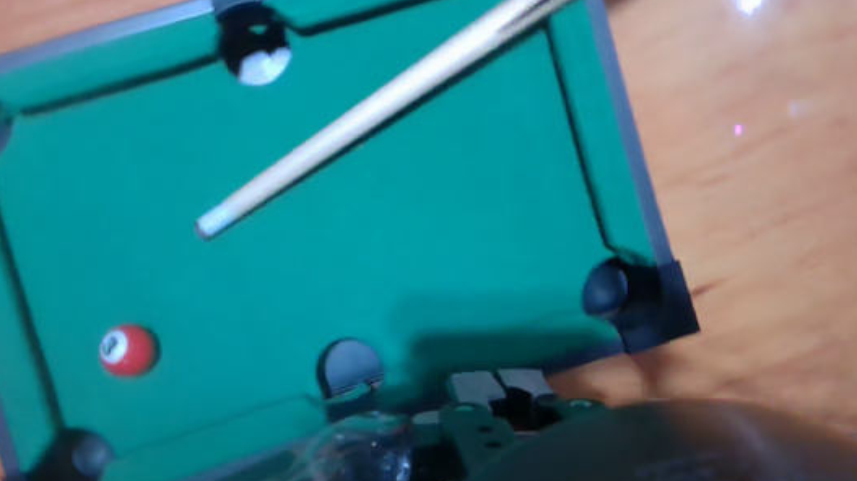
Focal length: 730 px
Seen from the camera, the pool ball at (x=127, y=343) lies at a depth of 14 inches.
In reality, the pool ball at (x=127, y=343) is 1 inch wide.
